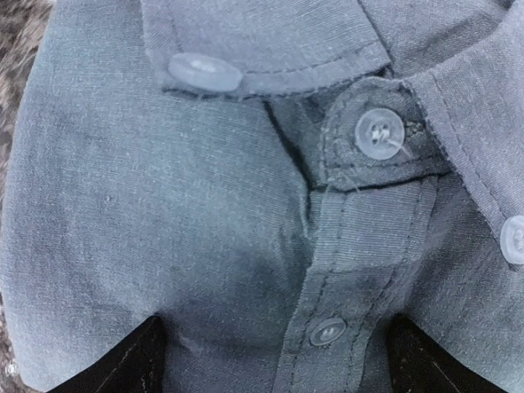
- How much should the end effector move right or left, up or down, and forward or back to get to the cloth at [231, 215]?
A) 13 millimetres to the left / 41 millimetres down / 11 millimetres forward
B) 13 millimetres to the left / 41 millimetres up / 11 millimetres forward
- B) 13 millimetres to the left / 41 millimetres up / 11 millimetres forward
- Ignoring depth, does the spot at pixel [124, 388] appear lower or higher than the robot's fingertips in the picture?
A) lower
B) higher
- A) lower
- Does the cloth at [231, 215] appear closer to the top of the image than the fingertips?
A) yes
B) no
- A) yes
